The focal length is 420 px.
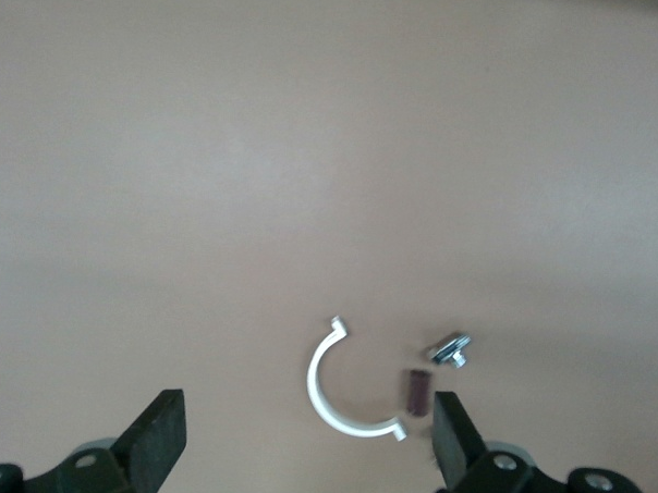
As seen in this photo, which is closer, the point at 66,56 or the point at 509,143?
the point at 509,143

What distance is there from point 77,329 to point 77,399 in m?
0.12

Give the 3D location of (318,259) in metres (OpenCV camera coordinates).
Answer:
(-0.015, 0.019, 0.614)

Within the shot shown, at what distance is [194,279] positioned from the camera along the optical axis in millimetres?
636

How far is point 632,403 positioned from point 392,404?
338 millimetres

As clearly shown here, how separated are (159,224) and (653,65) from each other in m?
0.72

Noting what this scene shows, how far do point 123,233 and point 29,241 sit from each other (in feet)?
0.51

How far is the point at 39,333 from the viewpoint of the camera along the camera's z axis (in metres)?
0.67

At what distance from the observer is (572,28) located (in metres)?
0.56

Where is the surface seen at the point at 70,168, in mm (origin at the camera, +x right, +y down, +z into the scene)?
(-392, -119, 644)

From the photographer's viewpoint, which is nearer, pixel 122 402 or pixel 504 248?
pixel 504 248

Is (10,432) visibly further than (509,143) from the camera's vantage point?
Yes

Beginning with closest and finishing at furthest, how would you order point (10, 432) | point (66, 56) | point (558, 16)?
point (558, 16) → point (66, 56) → point (10, 432)

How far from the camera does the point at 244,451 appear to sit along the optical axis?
64.7 centimetres

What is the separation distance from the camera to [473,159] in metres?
0.58

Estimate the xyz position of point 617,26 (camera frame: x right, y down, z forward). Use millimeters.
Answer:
(379, -290, 552)

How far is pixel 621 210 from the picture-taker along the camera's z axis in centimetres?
56.6

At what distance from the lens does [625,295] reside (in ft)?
1.88

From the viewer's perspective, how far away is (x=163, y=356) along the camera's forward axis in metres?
0.65

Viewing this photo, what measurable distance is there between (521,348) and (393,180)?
11.88 inches

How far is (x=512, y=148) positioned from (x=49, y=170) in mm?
682

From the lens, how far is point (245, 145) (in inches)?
24.18

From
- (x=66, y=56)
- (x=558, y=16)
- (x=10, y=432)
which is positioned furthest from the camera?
(x=10, y=432)
